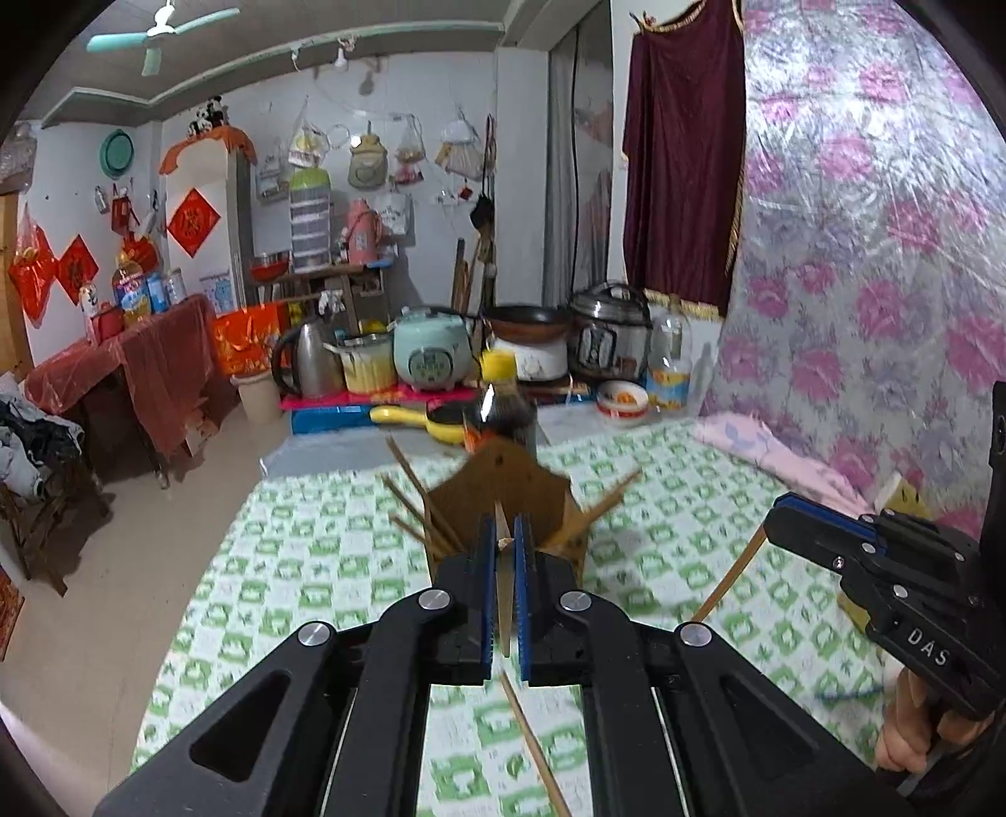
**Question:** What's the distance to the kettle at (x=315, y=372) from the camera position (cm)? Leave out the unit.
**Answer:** 99.7

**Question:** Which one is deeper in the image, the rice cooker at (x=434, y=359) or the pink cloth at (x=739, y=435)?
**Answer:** rice cooker

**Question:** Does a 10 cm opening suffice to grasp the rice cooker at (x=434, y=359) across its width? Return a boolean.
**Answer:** False

